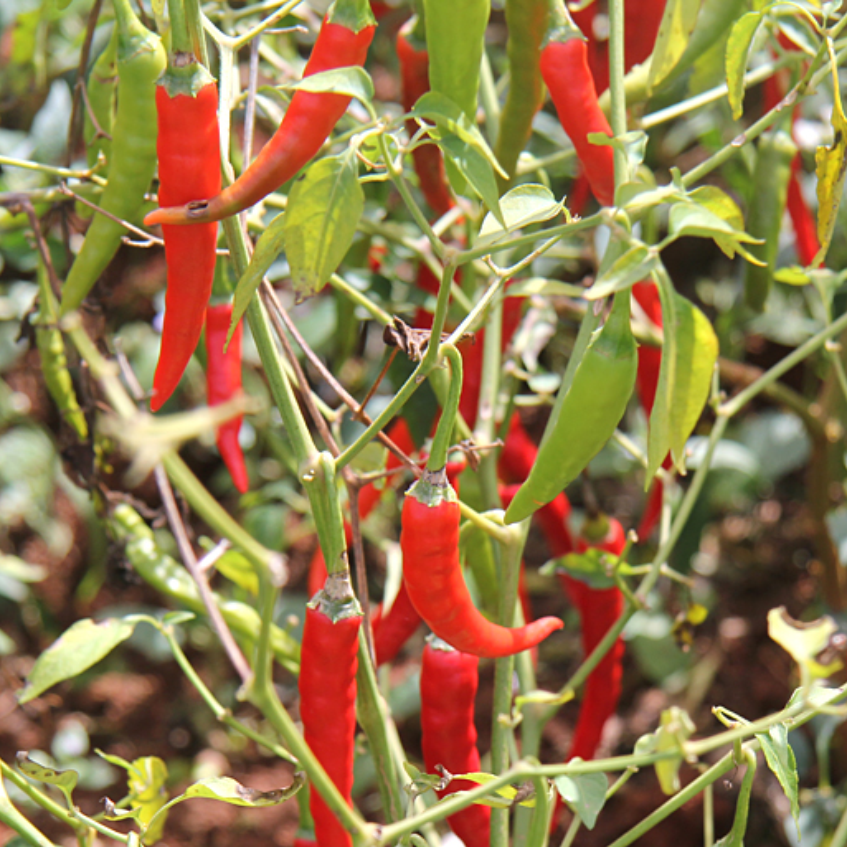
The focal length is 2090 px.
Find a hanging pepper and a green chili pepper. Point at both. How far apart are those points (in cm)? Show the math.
Hanging pepper: at (179, 192), depth ≈ 58.2 cm
Green chili pepper: at (582, 410), depth ≈ 54.4 cm
Gap across the image ≈ 12.6 cm
Depth gap = 58.2 − 54.4 = 3.8 cm
Total distance = √(gap across the image² + depth gap²) = √(12.6² + 3.8²) = 13.2 cm
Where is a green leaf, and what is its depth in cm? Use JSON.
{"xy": [324, 220], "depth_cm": 53.7}
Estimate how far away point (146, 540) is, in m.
0.74
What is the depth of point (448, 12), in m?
0.57
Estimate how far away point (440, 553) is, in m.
0.57
